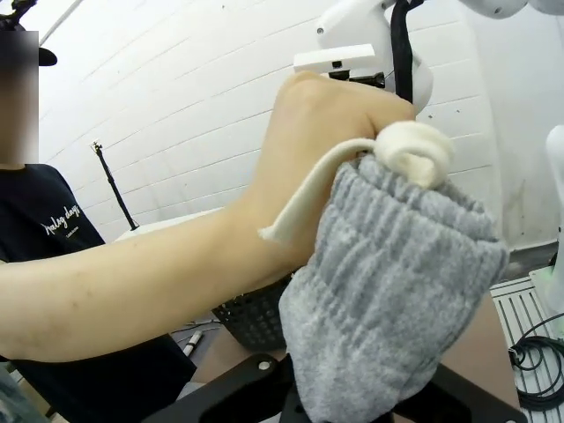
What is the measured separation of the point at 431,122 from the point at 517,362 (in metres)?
1.354

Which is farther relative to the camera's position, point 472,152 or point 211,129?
point 211,129

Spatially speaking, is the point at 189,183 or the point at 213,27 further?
the point at 189,183

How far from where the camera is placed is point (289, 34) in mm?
1484

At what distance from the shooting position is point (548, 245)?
152.6 centimetres

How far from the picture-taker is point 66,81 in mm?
1952

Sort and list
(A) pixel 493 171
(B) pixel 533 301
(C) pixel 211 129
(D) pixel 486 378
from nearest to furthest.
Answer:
(D) pixel 486 378 < (B) pixel 533 301 < (A) pixel 493 171 < (C) pixel 211 129

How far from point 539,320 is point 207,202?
1930 mm

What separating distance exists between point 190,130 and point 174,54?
0.497 m

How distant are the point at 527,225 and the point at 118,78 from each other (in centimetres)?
282.3

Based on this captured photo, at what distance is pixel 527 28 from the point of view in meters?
1.064

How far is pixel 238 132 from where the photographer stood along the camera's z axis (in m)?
1.812

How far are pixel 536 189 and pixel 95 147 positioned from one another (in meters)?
2.598

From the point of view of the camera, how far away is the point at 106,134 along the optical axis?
2099 millimetres

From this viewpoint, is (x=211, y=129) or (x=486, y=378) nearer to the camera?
(x=486, y=378)

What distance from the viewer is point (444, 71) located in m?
1.355

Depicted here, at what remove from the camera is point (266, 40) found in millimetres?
1526

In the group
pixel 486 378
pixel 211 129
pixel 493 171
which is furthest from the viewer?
pixel 211 129

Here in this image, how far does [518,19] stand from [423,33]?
561 millimetres

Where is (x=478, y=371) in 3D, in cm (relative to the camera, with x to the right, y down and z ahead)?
(30.1, 23.7, 37.9)

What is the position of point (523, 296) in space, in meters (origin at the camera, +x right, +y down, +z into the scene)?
(0.577, 0.192, 0.589)

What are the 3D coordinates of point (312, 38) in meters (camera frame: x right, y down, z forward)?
(0.160, -0.915, 1.464)

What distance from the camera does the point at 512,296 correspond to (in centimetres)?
61.1
